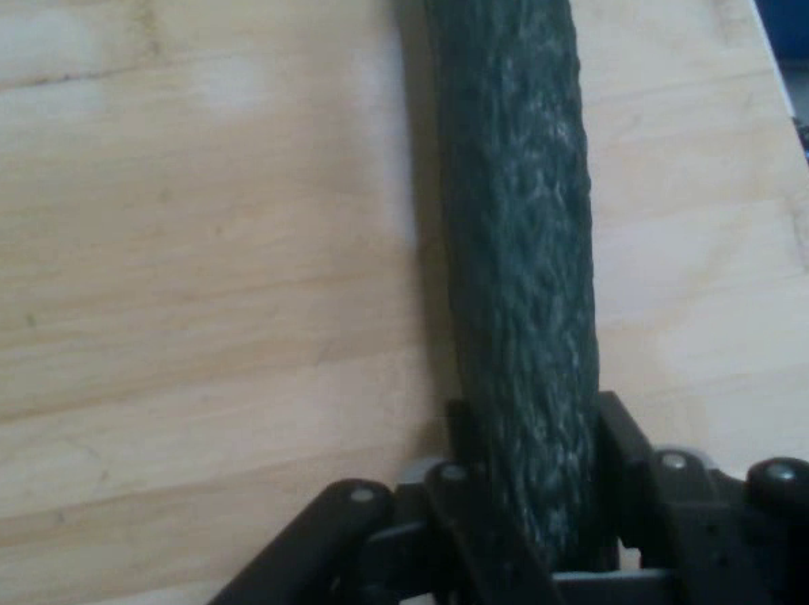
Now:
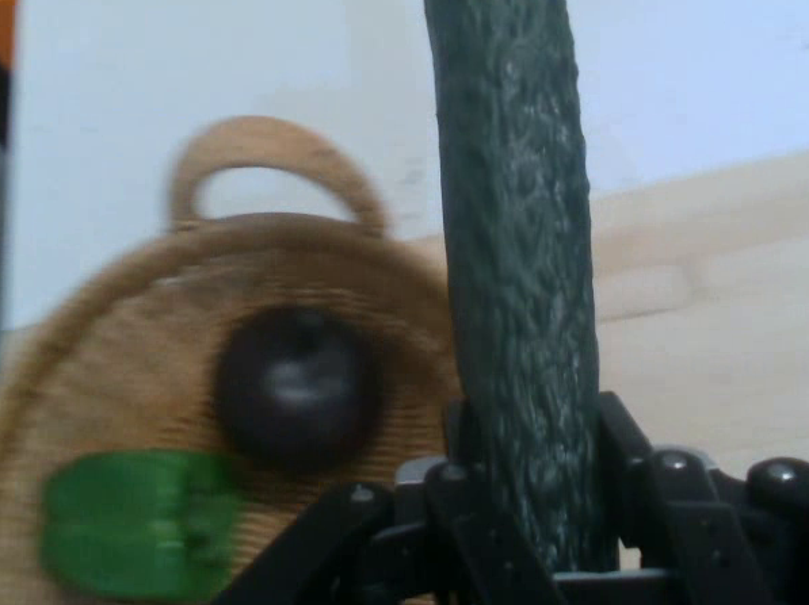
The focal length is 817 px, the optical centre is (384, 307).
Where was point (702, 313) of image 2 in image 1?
[150, 89]
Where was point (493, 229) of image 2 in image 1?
moved
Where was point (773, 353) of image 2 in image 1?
[252, 160]
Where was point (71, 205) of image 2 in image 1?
out of view
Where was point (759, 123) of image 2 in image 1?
out of view
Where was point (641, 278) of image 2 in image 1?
[58, 25]
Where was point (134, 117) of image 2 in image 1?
out of view
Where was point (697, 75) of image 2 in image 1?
out of view
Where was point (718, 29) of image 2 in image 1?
out of view
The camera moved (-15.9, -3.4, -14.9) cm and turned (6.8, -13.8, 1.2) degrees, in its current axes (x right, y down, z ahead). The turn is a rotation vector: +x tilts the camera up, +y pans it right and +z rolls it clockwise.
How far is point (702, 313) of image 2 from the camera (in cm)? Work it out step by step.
Same point in image 1: (150, 89)
Lens distortion: small
Corrected for the turn = (150, 89) rotated by (-6.8, 13.8, -1.2) degrees = (353, 199)
Parallax in x = 353 − 702 = -349 px
Pixels from centre = 353 − 384 = -31 px
Depth = (focal length × move right − pixels from centre × move ahead) / parallax = (817 × (-15.9) − (-31) × (-14.9)) / (-349) = (-12990.3 − 461.9) / (-349) = -13452.2 / (-349) = 38.5 cm
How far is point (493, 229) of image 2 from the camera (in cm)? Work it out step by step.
Same point in image 1: it moved, so can't triangulate
Depth ≈ 15.9 cm
